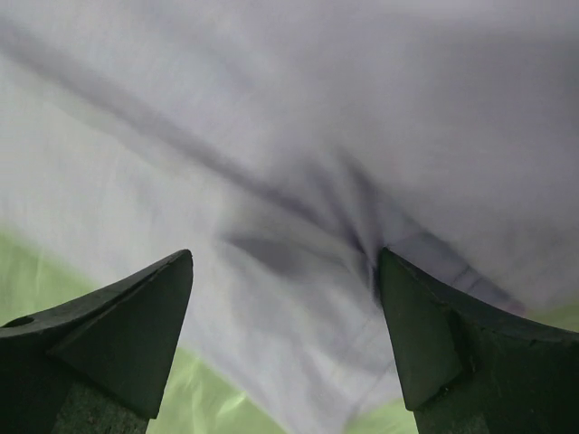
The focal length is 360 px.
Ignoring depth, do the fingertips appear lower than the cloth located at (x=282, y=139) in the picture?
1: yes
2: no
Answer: 1: yes
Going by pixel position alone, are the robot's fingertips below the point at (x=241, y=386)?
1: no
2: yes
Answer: 1: no
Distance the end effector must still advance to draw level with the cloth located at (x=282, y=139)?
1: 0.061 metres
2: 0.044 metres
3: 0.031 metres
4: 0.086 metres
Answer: 3: 0.031 metres
